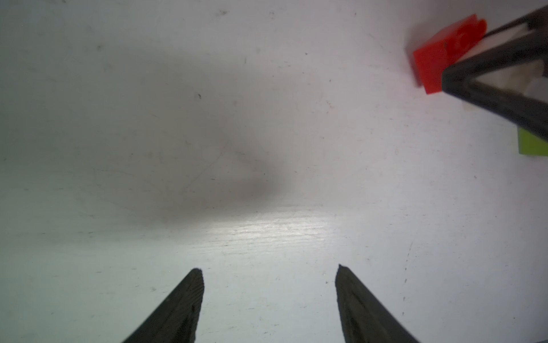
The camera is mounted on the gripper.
- Looking at this photo, what's the depth of pixel (245, 216)? [centimeters]
- roughly 13.6 cm
- How far from pixel (245, 216) is pixel (216, 307)? [centimeters]
- roughly 7.0 cm
- What's the depth to pixel (317, 167)? [centimeters]
- roughly 14.0 cm
- What's the distance from my viewpoint to pixel (255, 164)? [centimeters]
- roughly 13.1 cm
- Pixel (258, 17) vs pixel (216, 307), which is nearer the lens?
- pixel (258, 17)
- I need to know which is nearer the camera, pixel (469, 176) or pixel (309, 98).
- pixel (309, 98)
- how far is pixel (317, 167) from pixel (255, 164) in real life
[centimeters]
- roughly 4.6 cm
- need distance pixel (469, 176) to pixel (258, 17)
[centimeters]
- roughly 21.4 cm
